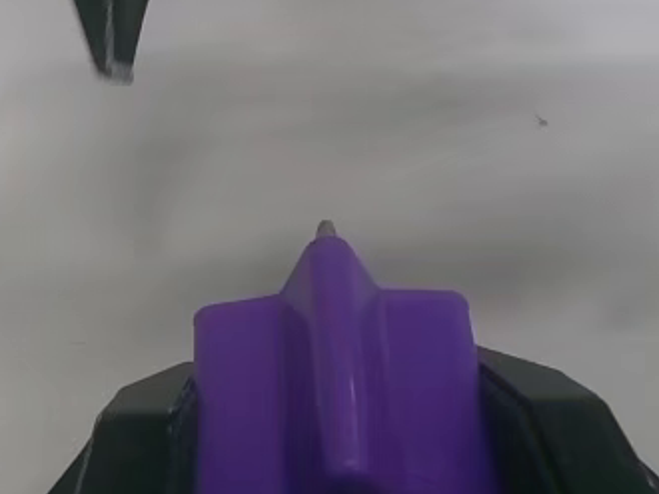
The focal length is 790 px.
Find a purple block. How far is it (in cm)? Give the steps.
Location: (338, 381)
Endpoints: (200, 421), (480, 410)
Size in the image = sqrt((480 - 200)^2 + (421 - 410)^2) = 280 px
True size ≈ 2.9 cm
Distance from the camera = focal length * true size / size in the image = 790 * 2.9 / 280 = 8.2 cm
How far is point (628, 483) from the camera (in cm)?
6.6
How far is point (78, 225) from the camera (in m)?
0.136
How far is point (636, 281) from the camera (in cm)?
12.2
